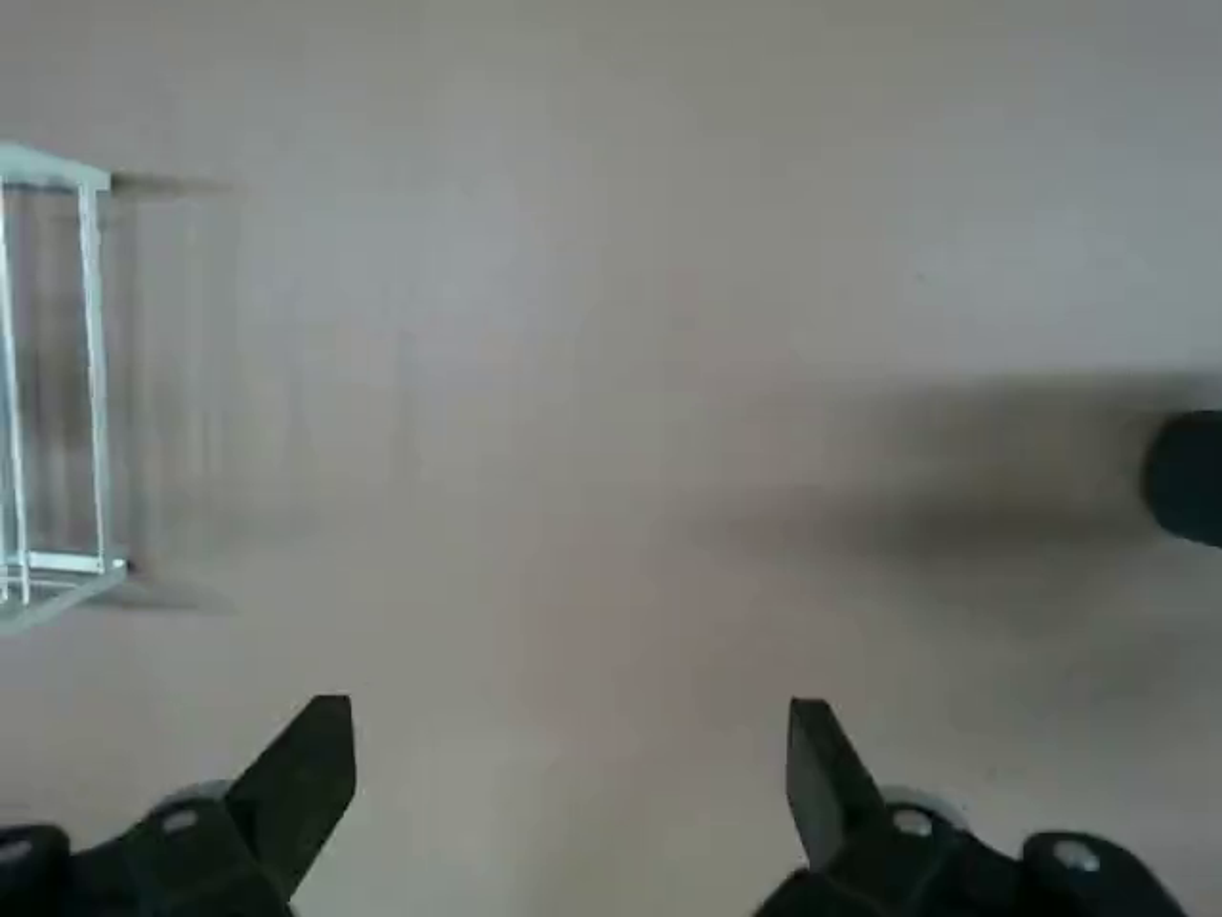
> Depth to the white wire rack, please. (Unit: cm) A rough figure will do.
59 cm
